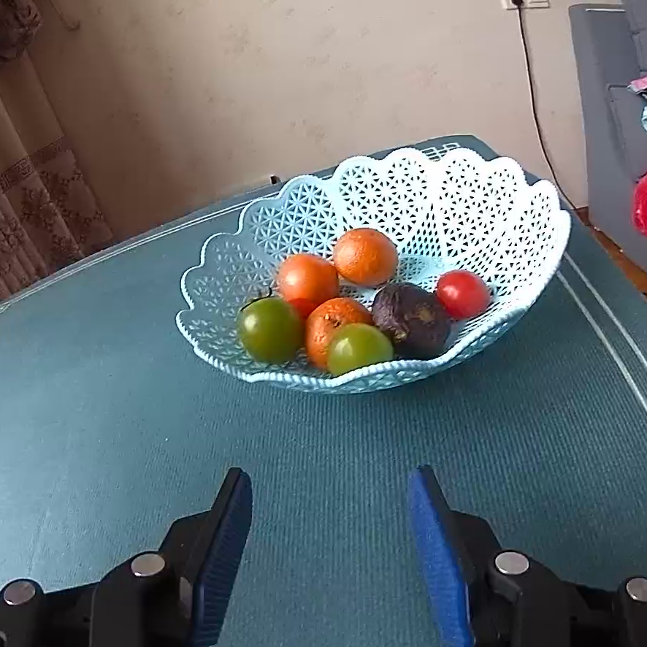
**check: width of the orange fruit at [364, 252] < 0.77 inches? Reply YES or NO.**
NO.

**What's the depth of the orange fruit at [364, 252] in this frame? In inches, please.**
Around 10.2 inches.

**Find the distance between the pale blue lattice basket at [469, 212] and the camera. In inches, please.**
Around 10.9 inches.

